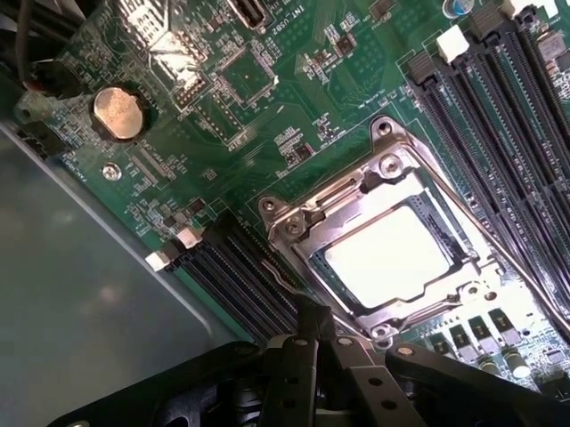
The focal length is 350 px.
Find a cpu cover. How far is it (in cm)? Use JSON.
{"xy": [352, 190], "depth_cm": 13.7}
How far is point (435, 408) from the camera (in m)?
0.089
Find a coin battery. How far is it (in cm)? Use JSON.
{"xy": [118, 112], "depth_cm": 13.4}
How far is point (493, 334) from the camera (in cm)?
16.8
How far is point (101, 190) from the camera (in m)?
0.156
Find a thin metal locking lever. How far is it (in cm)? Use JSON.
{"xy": [525, 277], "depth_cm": 15.2}
